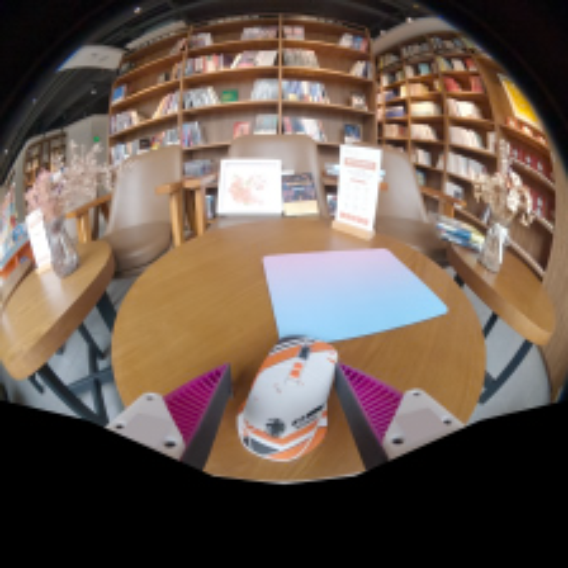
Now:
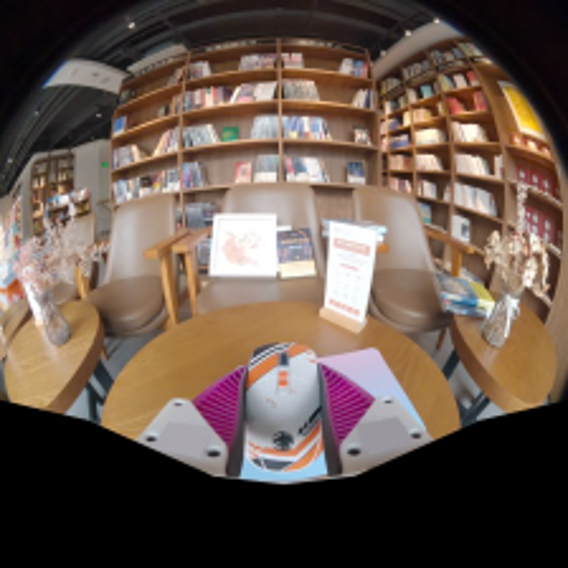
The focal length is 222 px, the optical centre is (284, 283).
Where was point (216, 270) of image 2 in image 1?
[223, 208]
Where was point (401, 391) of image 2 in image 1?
[417, 280]
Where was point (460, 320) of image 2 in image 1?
[456, 248]
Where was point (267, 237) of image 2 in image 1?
[272, 179]
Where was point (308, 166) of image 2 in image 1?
[305, 125]
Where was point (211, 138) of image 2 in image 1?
[211, 99]
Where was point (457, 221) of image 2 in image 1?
[450, 188]
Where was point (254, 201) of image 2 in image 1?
[259, 149]
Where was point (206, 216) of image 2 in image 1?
[205, 172]
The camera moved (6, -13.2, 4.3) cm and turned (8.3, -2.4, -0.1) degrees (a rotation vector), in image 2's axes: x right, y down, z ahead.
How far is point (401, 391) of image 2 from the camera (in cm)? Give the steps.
Same point in image 1: (417, 280)
Lens distortion: too large to triangulate
Depth by eye ≈ 28.6 cm
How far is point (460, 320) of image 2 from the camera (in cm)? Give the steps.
Same point in image 1: (456, 248)
Lens distortion: too large to triangulate
Depth by eye ≈ 44.0 cm
